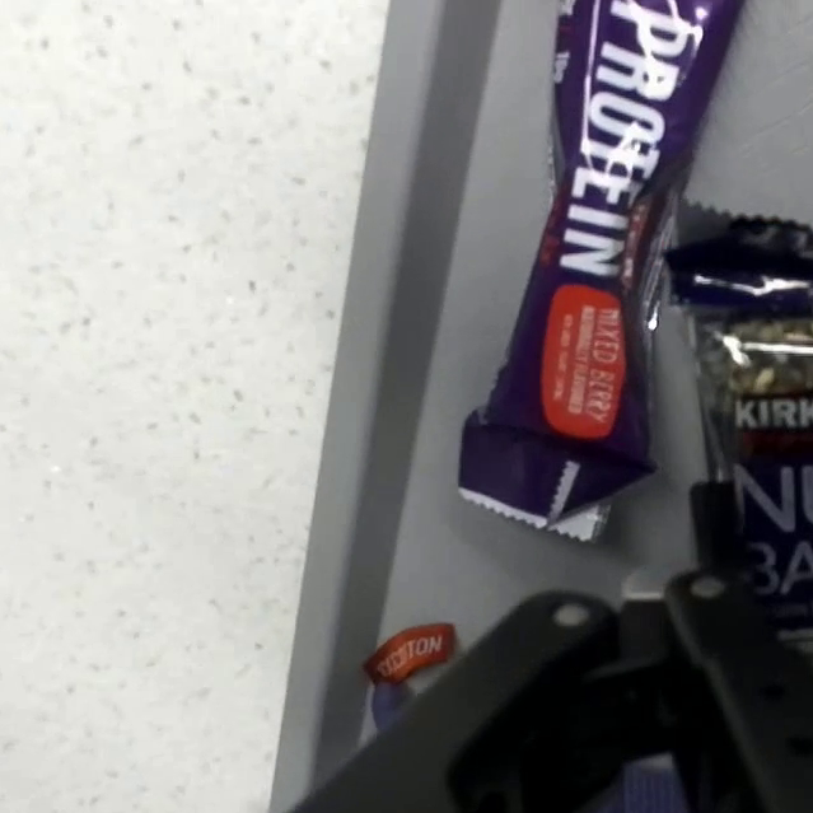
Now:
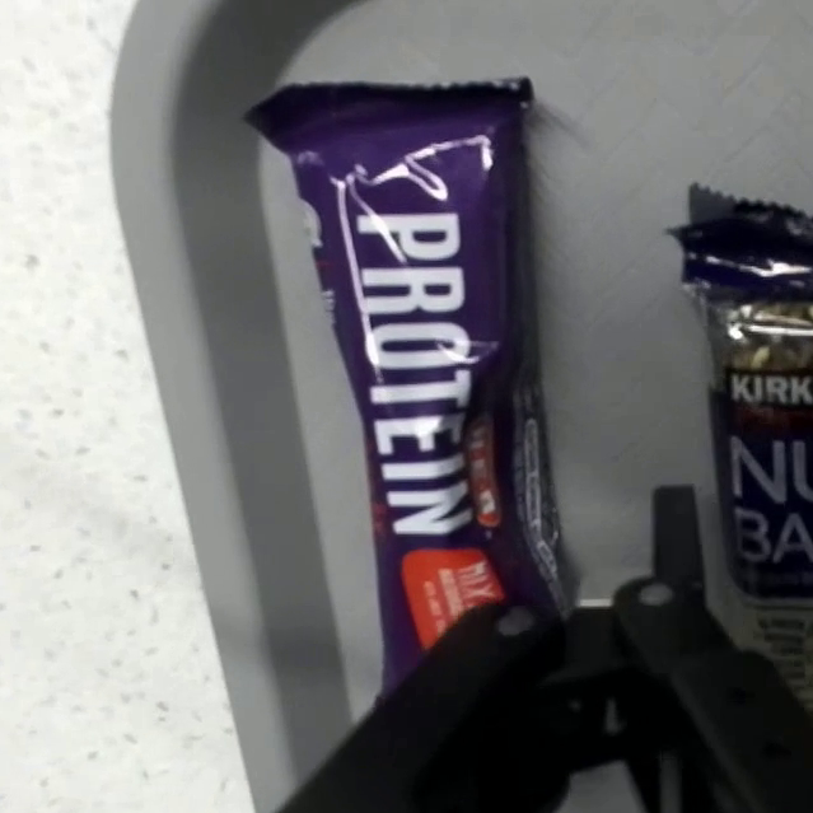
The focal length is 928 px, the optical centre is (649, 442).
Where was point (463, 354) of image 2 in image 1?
[656, 137]
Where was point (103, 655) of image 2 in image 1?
[200, 334]
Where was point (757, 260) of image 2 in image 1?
moved
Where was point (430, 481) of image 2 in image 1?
[603, 229]
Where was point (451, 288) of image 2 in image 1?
[664, 81]
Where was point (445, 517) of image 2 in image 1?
[604, 262]
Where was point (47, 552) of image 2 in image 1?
[183, 226]
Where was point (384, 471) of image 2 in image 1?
[570, 210]
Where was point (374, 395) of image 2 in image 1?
[582, 145]
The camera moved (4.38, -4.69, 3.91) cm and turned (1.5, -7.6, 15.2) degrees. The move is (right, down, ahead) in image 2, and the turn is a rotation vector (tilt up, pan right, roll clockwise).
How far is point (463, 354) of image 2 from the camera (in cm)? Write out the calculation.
In image 1: (656, 137)
Lens distortion: small
Corrected for the turn = (656, 137) rotated by (-1.5, 7.6, -15.2) degrees = (701, 155)
Shift in x = 701 − 463 = 238 px
Pixels from centre = 701 − 649 = 52 px
Depth = (focal length × move right − pixels from centre × move ahead) / shift = (928 × 4.38 − 52 × 3.91) / 238 = (4064.64 − 203.32) / 238 = 3861.32 / 238 = 16.2 cm
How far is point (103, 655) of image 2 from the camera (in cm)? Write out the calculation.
In image 1: (200, 334)
Lens distortion: small
Corrected for the turn = (200, 334) rotated by (-1.5, 7.6, -15.2) degrees = (334, 462)
Shift in x = 334 − 103 = 231 px
Pixels from centre = 334 − 649 = -315 px
Depth = (focal length × move right − pixels from centre × move ahead) / shift = (928 × 4.38 − (-315) × 3.91) / 231 = (4064.64 − (-1231.65)) / 231 = 5296.29 / 231 = 22.9 cm
